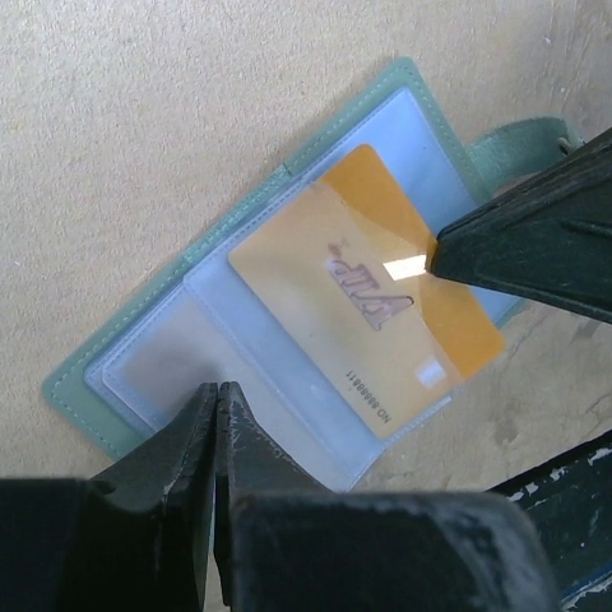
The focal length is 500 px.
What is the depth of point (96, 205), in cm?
14.4
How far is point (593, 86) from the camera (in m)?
0.200
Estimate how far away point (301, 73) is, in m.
0.159
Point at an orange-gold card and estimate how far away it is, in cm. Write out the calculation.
Location: (395, 334)
Edges: (304, 349), (435, 244)
Apparent size = √((435 - 304)² + (349 - 244)²) = 168 px
Actual size ≈ 5.5 cm
Distance = focal length · actual size / apparent size = 500 · 5.5 / 168 = 16.4 cm
